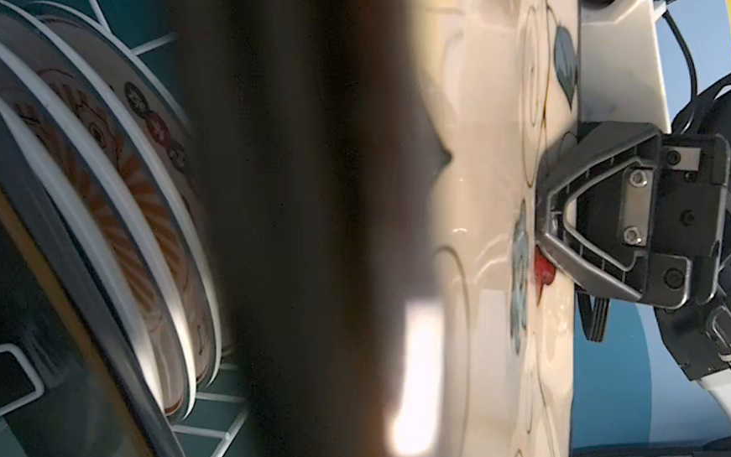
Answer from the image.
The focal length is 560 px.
> Give me the range from the camera to the spot at (630, 293).
211 mm
> Estimate the distance from the camera to the spot at (75, 236).
175 mm
> Depth of the spot at (21, 33) from the viewer?
213 mm
